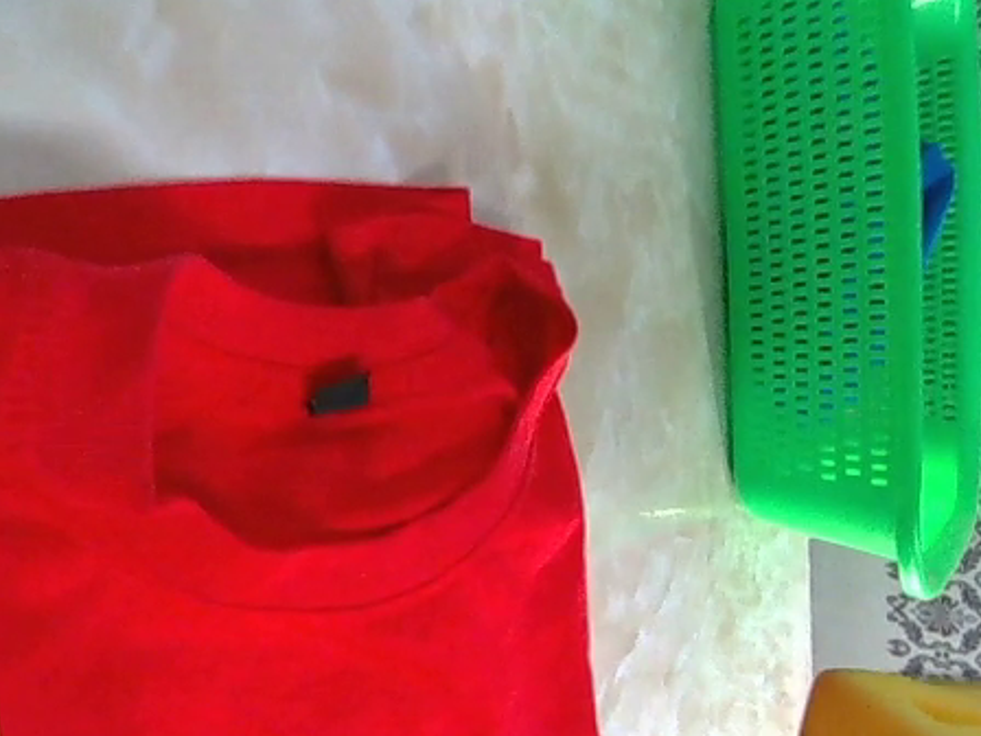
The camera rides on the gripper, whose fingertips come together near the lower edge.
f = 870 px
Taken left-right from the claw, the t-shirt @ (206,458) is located 4cm to the left.
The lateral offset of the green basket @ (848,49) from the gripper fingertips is 21cm to the right.
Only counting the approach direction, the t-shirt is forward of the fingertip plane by 10cm.
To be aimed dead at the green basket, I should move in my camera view up.
